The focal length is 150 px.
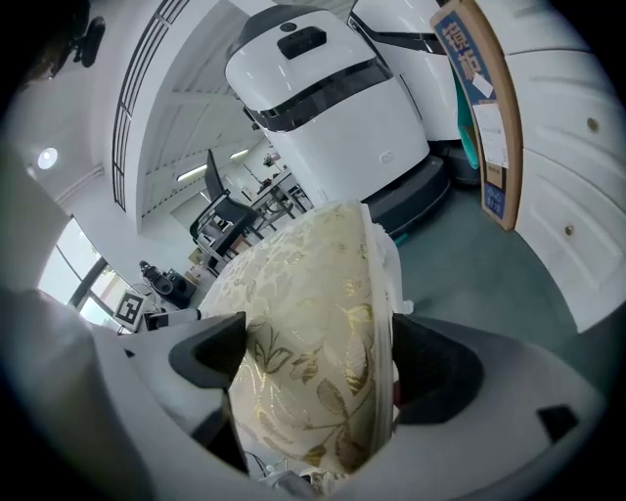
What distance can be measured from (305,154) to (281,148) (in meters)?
0.124

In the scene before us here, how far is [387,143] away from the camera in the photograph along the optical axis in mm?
425

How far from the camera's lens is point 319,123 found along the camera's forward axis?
0.387 metres

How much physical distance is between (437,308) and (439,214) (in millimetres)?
402

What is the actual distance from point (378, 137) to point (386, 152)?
61mm

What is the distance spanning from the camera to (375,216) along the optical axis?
1.733 feet

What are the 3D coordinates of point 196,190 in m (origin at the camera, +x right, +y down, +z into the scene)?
(-4.657, -2.107, 4.611)

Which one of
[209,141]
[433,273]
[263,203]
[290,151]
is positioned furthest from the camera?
[209,141]

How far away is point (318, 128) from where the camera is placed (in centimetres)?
39.6

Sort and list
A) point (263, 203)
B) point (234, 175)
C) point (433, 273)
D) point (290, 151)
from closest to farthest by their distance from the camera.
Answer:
point (433, 273) → point (290, 151) → point (263, 203) → point (234, 175)

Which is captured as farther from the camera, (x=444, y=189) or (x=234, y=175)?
(x=234, y=175)

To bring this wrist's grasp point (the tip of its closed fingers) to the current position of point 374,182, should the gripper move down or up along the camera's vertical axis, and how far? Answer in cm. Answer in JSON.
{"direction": "up", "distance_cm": 28.0}

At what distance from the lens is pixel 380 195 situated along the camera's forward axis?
532 mm

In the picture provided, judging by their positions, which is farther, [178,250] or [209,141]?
[178,250]

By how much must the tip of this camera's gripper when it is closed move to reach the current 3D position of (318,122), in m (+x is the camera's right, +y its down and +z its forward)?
(0.015, -0.435, 0.279)

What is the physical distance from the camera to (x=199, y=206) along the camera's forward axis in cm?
458.5

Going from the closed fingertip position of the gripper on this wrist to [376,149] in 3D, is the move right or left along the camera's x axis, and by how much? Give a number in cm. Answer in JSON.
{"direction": "right", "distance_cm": 21.3}

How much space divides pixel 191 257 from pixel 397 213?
5.554m

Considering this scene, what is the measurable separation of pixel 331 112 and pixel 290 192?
122.2cm

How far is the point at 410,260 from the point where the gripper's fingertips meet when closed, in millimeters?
539

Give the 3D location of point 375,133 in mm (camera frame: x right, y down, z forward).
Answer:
(199, -373, 407)

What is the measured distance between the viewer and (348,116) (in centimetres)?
37.6

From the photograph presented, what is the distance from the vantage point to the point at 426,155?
18.57 inches

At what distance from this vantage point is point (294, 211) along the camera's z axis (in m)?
1.809

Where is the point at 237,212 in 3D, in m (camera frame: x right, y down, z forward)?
(-0.576, -0.232, 0.991)

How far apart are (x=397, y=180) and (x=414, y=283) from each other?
395 millimetres

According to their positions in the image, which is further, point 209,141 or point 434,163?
point 209,141
